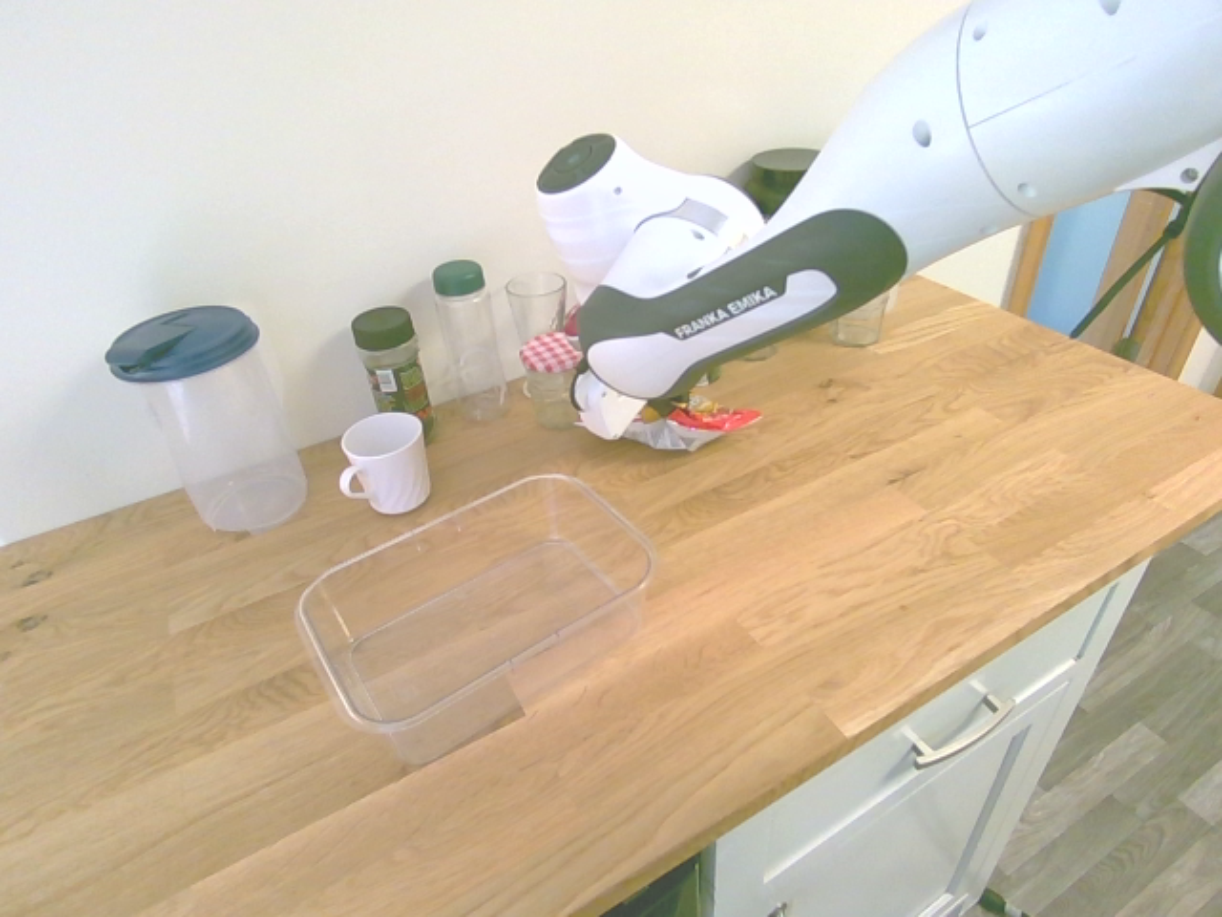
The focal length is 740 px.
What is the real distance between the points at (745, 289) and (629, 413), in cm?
31.0
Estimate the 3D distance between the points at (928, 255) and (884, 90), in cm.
8.4
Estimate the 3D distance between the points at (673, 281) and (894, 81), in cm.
18.8
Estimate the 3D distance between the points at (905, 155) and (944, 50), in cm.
4.6
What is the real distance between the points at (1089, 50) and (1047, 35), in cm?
1.9
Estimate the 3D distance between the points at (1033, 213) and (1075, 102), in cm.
6.5
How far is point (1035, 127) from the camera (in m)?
0.317
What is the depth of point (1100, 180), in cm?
32.7
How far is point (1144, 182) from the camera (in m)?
0.325
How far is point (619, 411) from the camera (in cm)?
71.1
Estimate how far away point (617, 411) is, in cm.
70.9
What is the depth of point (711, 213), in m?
0.534
